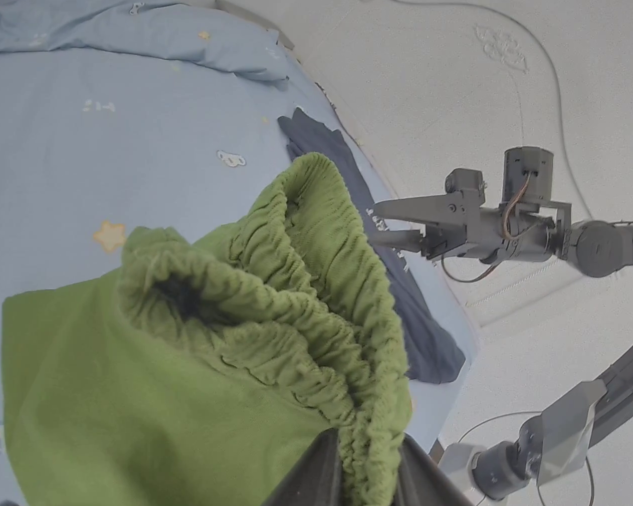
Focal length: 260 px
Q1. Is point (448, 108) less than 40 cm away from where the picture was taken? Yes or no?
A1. no

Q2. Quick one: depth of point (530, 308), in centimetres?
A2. 55.0

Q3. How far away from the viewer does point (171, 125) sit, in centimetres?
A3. 38.6

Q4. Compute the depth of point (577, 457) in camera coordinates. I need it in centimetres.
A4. 15.5

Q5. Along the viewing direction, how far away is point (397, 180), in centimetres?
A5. 82.7

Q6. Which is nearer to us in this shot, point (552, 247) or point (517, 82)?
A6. point (552, 247)

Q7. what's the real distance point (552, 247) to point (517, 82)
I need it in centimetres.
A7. 65.2

